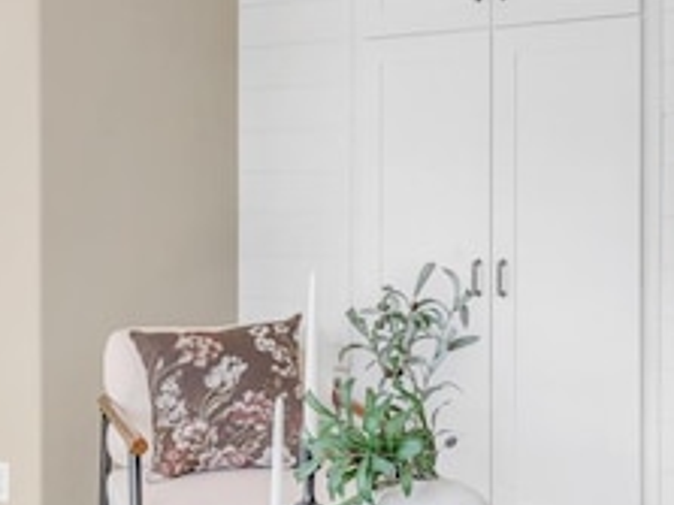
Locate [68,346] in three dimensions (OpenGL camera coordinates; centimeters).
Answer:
(-77, -28, -388)

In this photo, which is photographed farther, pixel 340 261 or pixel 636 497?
pixel 340 261

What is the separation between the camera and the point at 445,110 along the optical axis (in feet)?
12.8

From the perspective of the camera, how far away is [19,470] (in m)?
3.86

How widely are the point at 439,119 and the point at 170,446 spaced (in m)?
1.27

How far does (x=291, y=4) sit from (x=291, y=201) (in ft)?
2.07

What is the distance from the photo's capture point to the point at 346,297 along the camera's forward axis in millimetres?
4157

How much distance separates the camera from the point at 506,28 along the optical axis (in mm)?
3769

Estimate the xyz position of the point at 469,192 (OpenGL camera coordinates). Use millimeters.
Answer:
(396, 178, -3850)

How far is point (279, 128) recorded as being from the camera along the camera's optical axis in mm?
4352

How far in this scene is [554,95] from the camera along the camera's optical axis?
3663mm

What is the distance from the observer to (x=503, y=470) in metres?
3.78

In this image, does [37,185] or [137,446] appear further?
[37,185]

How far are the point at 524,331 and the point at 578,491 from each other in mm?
486

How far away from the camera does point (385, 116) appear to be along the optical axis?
4.04m

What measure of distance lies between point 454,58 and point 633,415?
1.18m

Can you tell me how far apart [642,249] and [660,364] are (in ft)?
1.04

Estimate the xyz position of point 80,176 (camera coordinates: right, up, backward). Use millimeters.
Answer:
(-735, 214, -3942)

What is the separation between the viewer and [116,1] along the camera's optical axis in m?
4.07

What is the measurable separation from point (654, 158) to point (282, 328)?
113cm
